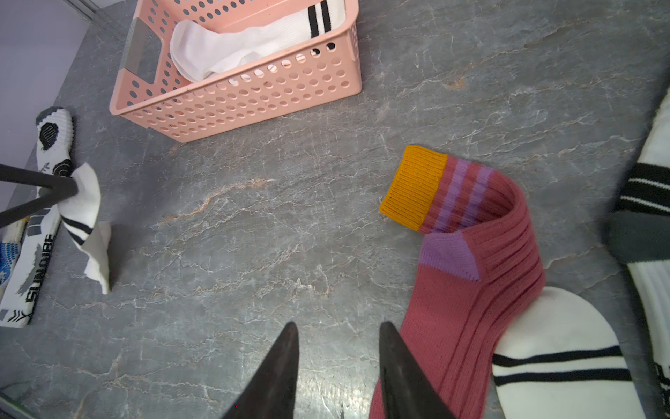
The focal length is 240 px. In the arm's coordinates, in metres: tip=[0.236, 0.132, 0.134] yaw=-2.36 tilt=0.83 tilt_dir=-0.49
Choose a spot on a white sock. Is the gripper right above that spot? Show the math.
White sock: at (206, 53)
Spot straight below the gripper: (380, 310)
Gap right in the picture ~ -0.240 m
Gap up in the picture ~ 0.329 m
Picture right, in the arm's axes = (cos(yaw), sin(yaw)) = (cos(-2.36), sin(-2.36)) = (-0.710, -0.704)
Picture up, in the arm's axes = (-sin(yaw), cos(yaw)) = (0.704, -0.710)
Move = gap right * picture right + gap up * picture up = -0.240 * (-0.710, -0.704) + 0.329 * (0.704, -0.710) = (0.402, -0.065) m
Target = tip + move = (0.236, 0.132) + (0.402, -0.065) = (0.638, 0.067) m
Length of the move = sqrt(0.402**2 + (-0.065)**2) = 0.407 m
Lined up (within 0.02 m)? 0.407 >= 0.02, so no
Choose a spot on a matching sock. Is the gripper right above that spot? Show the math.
Matching sock: at (480, 275)
Spot straight below the gripper: (380, 310)
Gap right in the picture ~ 0.078 m
Gap up in the picture ~ 0.026 m
Picture right, in the arm's axes = (cos(yaw), sin(yaw)) = (cos(-2.36), sin(-2.36)) = (-0.710, -0.704)
Picture up, in the arm's axes = (-sin(yaw), cos(yaw)) = (0.704, -0.710)
Move = gap right * picture right + gap up * picture up = 0.078 * (-0.710, -0.704) + 0.026 * (0.704, -0.710) = (-0.037, -0.073) m
Target = tip + move = (0.236, 0.132) + (-0.037, -0.073) = (0.199, 0.059) m
Length of the move = sqrt((-0.037)**2 + (-0.073)**2) = 0.082 m
Lined up (within 0.02 m)? 0.082 >= 0.02, so no
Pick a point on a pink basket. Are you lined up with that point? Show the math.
Pink basket: at (310, 74)
Spot straight below the gripper: (380, 310)
Gap right in the picture ~ -0.052 m
Gap up in the picture ~ 0.208 m
Picture right, in the arm's axes = (cos(yaw), sin(yaw)) = (cos(-2.36), sin(-2.36)) = (-0.710, -0.704)
Picture up, in the arm's axes = (-sin(yaw), cos(yaw)) = (0.704, -0.710)
Move = gap right * picture right + gap up * picture up = -0.052 * (-0.710, -0.704) + 0.208 * (0.704, -0.710) = (0.183, -0.111) m
Target = tip + move = (0.236, 0.132) + (0.183, -0.111) = (0.419, 0.021) m
Length of the move = sqrt(0.183**2 + (-0.111)**2) = 0.214 m
Lined up (within 0.02 m)? 0.214 >= 0.02, so no
